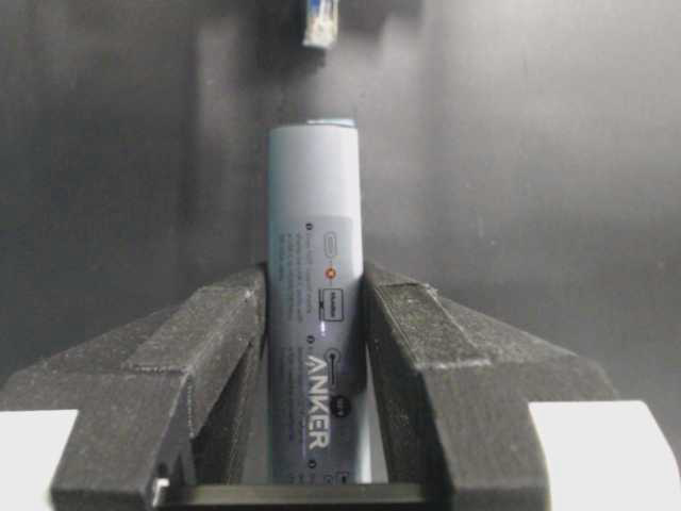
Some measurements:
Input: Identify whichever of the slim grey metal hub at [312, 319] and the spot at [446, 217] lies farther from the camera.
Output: The spot at [446, 217], I'd say.
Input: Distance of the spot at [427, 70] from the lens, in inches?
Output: Approximately 8.5 in.
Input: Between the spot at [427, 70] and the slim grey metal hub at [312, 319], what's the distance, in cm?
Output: It comes to 11.0 cm.
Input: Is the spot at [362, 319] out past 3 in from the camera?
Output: yep
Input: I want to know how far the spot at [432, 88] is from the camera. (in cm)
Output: Around 21.6 cm.
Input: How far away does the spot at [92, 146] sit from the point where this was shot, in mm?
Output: It's 203 mm away.
